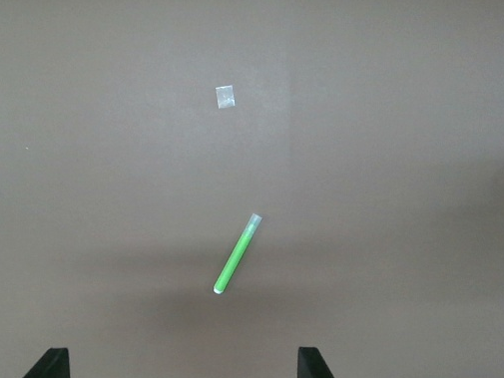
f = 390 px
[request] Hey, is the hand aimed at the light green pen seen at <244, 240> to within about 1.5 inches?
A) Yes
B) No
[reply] B
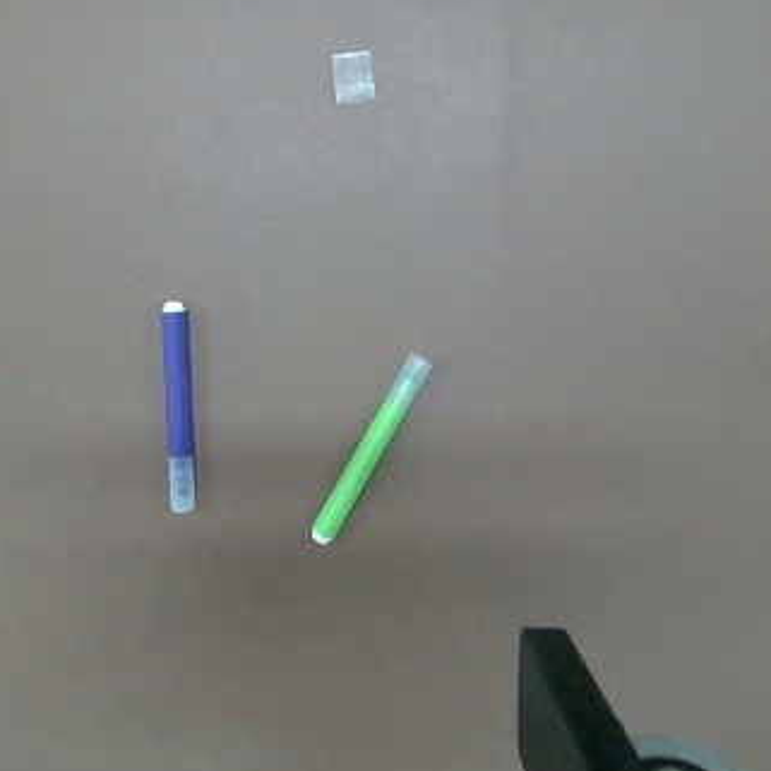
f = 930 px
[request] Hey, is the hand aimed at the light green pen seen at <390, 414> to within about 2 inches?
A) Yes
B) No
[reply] B
